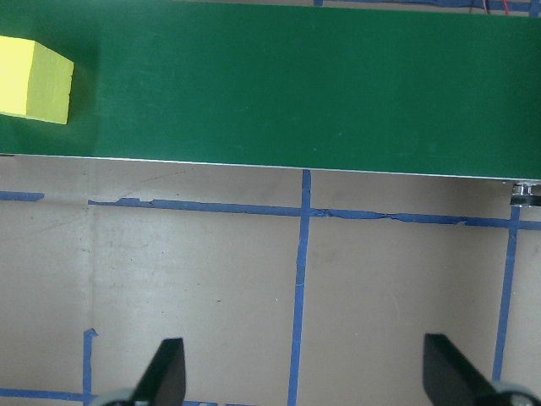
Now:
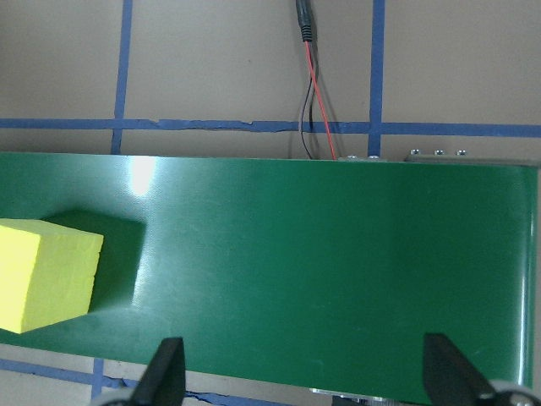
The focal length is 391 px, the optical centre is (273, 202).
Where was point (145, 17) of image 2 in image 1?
out of view
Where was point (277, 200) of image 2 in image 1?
[505, 49]
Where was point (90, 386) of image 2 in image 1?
[296, 219]
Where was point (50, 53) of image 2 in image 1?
out of view
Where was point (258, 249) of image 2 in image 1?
[489, 85]
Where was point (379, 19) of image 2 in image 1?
out of view
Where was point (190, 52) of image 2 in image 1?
out of view
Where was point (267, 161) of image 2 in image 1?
[500, 19]
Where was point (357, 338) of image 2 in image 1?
out of view
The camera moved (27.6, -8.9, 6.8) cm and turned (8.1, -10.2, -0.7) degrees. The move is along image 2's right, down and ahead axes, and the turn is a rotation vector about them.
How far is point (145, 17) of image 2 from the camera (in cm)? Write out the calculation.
Match in image 1: out of view, so can't triangulate
Depth ≈ 37.2 cm
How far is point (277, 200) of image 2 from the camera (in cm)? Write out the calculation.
Match in image 1: (505, 49)
Lens distortion: small
Corrected for the turn = (505, 49) rotated by (-8.1, 10.2, 0.7) degrees = (599, 98)
Disparity in x = 599 - 277 = 322 px
Pixels from centre = 599 - 273 = 326 px
Depth = (focal length * move right - pixels from centre * move ahead) / disparity = (391 * 27.6 - 326 * 6.8) / 322 = (10791.6 - 2216.8) / 322 = 8574.8 / 322 = 26.6 cm
